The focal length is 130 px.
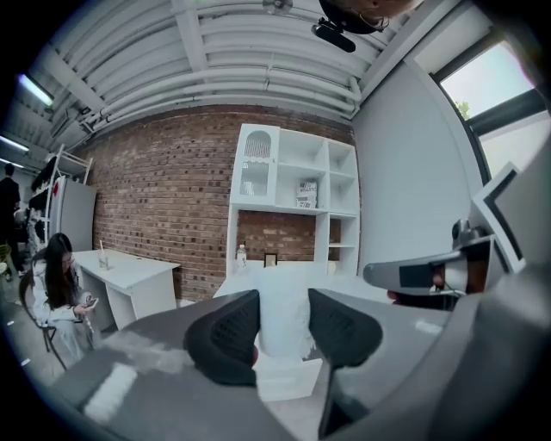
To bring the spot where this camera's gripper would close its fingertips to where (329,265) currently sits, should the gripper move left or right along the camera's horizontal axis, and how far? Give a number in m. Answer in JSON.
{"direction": "right", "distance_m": 0.402}

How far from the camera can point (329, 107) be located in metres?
1.14

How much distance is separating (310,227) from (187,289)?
1319 mm

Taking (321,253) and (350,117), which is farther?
(350,117)

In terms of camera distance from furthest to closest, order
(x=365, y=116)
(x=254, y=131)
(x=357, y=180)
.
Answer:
(x=365, y=116), (x=357, y=180), (x=254, y=131)

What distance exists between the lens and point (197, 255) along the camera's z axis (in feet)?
3.43

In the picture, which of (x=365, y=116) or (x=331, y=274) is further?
(x=365, y=116)

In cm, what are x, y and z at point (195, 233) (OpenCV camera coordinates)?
(-73.4, 10.6, 105.6)

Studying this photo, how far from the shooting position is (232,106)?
1.17 m

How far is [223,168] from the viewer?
111.8 cm

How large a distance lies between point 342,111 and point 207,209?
1833 millimetres

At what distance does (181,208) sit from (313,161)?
133.1cm

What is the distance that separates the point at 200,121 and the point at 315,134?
1307 mm

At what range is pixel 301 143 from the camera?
1.02 metres

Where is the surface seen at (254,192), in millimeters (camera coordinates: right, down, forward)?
(-151, -195, 835)

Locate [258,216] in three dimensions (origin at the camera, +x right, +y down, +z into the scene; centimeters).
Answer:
(-16.5, -4.8, 113.7)

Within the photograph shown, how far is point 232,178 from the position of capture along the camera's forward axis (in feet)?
3.69

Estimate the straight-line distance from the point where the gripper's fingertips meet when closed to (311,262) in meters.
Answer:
1.08

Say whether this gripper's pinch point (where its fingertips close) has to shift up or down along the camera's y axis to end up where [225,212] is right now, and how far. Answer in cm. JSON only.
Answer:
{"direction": "up", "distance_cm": 14.0}

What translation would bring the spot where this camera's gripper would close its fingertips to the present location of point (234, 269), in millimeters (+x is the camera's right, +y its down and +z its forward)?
(-328, 300, 806)

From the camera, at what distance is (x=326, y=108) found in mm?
1144

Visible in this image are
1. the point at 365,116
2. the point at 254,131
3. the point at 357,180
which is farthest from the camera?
the point at 365,116

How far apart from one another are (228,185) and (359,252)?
4.994 feet

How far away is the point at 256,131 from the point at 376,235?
1.41 m

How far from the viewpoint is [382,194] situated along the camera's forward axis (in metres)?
1.02

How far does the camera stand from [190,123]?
1087mm

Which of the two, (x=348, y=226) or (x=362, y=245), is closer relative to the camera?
(x=348, y=226)
